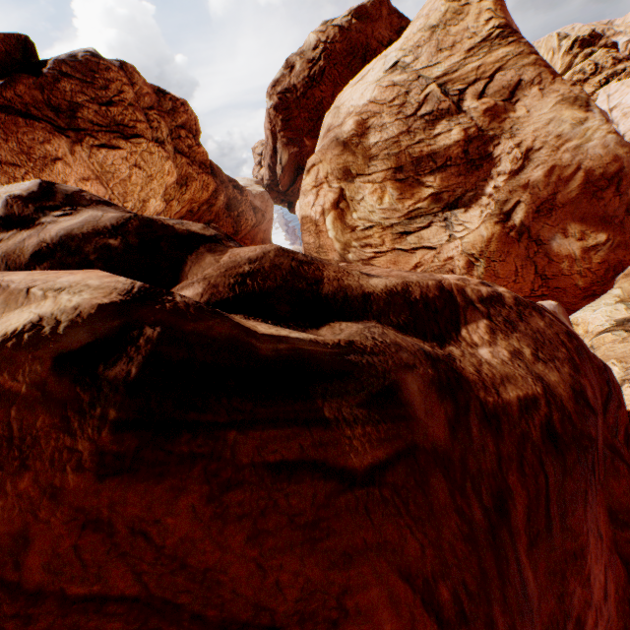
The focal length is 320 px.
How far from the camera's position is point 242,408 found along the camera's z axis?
2.64 m

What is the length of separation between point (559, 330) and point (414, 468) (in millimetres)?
5685

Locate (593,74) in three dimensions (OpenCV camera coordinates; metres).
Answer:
(46.13, -39.92, 52.25)

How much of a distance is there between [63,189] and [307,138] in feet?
143

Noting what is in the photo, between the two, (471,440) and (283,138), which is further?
(283,138)

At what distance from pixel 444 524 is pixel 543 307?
6.46 metres

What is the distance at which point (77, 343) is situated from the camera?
90.8 inches

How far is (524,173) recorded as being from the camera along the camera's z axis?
21.2 m

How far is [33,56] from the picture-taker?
23.8 meters

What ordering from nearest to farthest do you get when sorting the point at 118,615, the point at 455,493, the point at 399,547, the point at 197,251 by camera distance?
the point at 118,615
the point at 399,547
the point at 455,493
the point at 197,251

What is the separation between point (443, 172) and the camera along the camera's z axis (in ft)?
76.4

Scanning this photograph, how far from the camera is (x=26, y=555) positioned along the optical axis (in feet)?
6.44

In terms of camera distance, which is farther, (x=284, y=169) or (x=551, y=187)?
(x=284, y=169)

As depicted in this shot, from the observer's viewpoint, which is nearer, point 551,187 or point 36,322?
point 36,322

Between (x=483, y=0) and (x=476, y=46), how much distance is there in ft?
13.5

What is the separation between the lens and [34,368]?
7.16 ft

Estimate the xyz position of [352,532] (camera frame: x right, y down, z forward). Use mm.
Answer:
(301, 1727, 2506)

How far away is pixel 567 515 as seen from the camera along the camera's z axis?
4.65 metres

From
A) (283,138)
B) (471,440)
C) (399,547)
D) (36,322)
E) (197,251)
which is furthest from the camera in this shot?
(283,138)

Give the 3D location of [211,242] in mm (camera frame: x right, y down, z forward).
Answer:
(-2156, -1502, 6539)

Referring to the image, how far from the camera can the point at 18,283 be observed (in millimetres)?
2713

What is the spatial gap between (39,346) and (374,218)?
25380mm

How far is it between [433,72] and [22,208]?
29.8 metres
